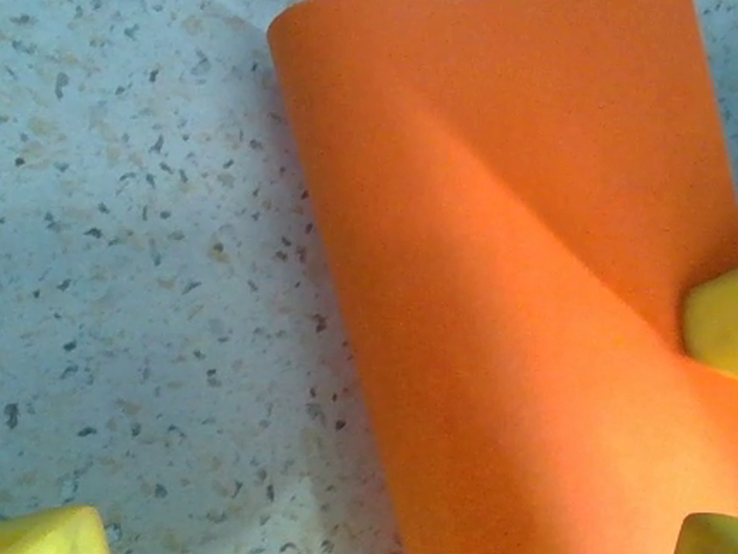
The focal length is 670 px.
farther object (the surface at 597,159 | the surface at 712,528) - the surface at 597,159
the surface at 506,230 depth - 0.131 m
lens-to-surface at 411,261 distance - 0.126 m
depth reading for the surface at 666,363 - 0.140 m
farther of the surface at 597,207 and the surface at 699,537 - the surface at 597,207
